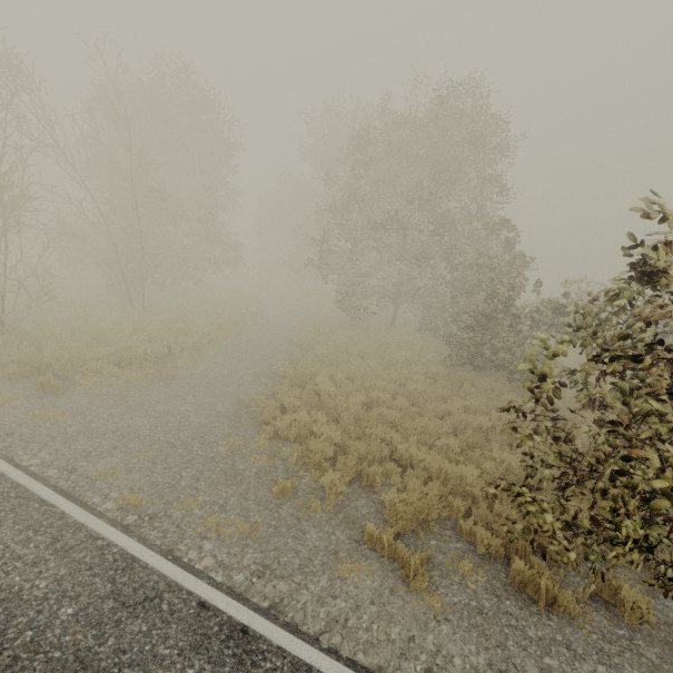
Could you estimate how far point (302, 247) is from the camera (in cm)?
3025

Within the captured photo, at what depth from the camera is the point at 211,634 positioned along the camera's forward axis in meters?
3.79

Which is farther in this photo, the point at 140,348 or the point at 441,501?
the point at 140,348

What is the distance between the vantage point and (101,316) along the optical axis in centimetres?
1585

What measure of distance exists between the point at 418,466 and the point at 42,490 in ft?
22.2

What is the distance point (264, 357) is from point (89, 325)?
6956mm

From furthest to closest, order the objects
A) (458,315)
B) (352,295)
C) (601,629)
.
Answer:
1. (352,295)
2. (458,315)
3. (601,629)

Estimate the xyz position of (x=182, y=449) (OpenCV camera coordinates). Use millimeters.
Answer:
(-3093, 2290, 7223)

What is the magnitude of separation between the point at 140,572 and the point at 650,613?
636 cm

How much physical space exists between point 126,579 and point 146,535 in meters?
0.82

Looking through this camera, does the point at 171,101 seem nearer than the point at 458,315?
No

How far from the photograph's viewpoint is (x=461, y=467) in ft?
23.5

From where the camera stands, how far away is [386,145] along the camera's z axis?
55.0ft

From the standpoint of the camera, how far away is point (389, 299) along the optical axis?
22612 mm

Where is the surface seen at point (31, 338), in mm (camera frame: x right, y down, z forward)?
(-10389, 79, 12228)

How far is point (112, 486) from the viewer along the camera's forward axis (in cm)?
598

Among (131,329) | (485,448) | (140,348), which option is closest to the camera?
(485,448)

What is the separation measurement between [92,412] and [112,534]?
14.1 ft

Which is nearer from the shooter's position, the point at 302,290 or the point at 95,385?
the point at 95,385

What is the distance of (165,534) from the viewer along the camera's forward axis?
514 centimetres

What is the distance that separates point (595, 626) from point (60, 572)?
6.65m

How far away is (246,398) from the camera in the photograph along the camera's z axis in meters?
10.3

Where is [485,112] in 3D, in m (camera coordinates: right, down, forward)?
(6.44, -9.64, 15.23)
